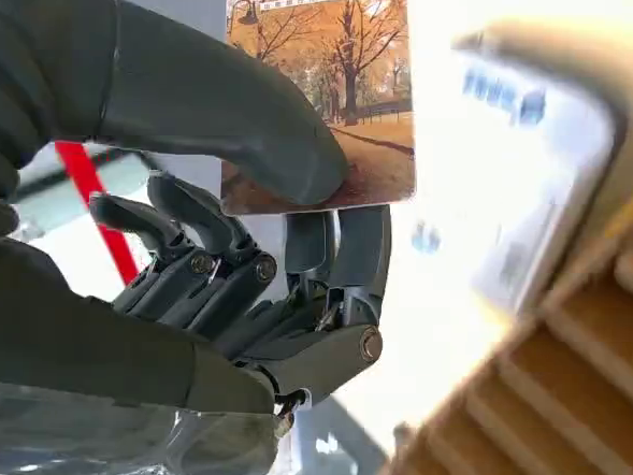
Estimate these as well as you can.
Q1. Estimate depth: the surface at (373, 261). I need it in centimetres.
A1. 14.3 centimetres

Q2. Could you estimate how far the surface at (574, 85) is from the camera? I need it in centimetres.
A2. 18.4 centimetres

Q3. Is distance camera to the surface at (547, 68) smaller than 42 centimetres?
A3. yes

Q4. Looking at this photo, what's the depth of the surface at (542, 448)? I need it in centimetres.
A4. 19.1 centimetres

